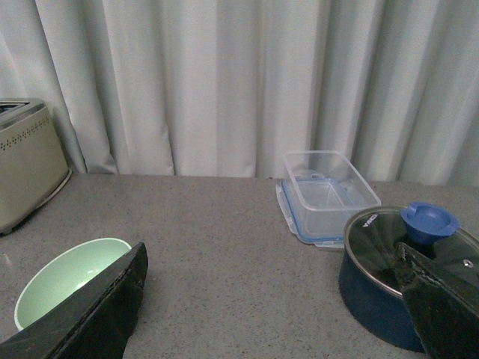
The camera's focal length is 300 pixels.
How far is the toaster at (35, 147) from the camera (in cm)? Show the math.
Physical size ≈ 22.1 cm
Edge pixels: (35, 99), (35, 209)
Apparent size = 209 − 99 = 110 px
Distance from the camera = focal length × physical size ÷ apparent size = 300 × 22.1 ÷ 110 = 60.3 cm
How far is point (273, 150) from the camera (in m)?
0.682
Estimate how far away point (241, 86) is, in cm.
60.0
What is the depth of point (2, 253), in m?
0.500
